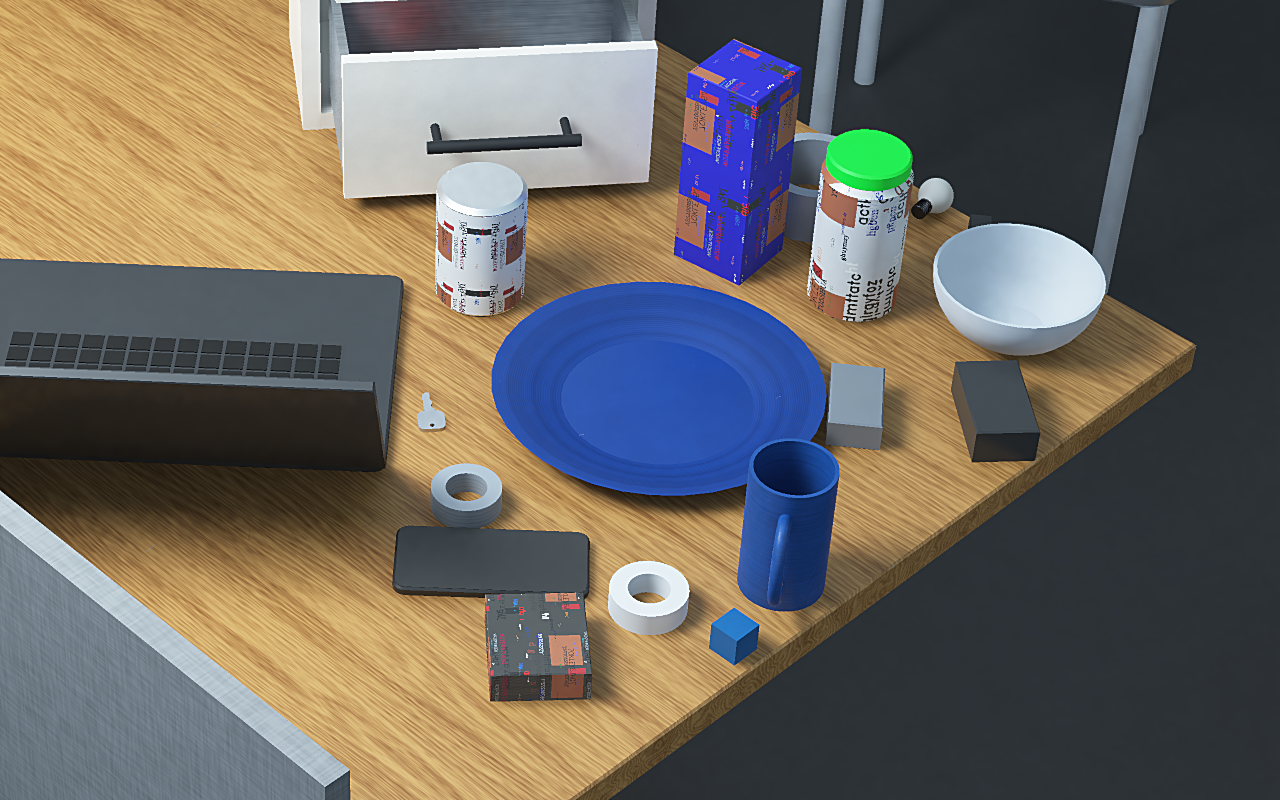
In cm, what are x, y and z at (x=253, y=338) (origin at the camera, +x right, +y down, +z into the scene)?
(-31.2, -5.0, 234.0)

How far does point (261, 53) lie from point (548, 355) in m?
0.518

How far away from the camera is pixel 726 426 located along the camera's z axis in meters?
2.301

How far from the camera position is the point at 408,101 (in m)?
2.430

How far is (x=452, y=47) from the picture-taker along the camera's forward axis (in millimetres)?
2587

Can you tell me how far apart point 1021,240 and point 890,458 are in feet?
0.888

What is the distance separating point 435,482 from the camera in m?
2.207

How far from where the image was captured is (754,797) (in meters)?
3.015

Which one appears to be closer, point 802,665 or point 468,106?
point 468,106

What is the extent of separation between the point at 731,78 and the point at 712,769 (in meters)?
0.945

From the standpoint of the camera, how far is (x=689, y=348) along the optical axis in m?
2.374

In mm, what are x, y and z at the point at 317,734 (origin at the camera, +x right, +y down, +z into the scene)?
(-225, 234, 2026)

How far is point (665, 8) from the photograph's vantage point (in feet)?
13.729

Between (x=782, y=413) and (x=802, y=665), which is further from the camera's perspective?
(x=802, y=665)

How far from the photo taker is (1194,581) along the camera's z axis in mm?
3308

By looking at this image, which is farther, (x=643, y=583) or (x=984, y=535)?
(x=984, y=535)

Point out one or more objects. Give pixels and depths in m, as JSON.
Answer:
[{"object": "jar", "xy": [860, 225], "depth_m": 2.349}, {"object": "bulb", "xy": [933, 198], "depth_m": 2.524}]

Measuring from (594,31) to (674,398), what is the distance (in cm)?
43.6
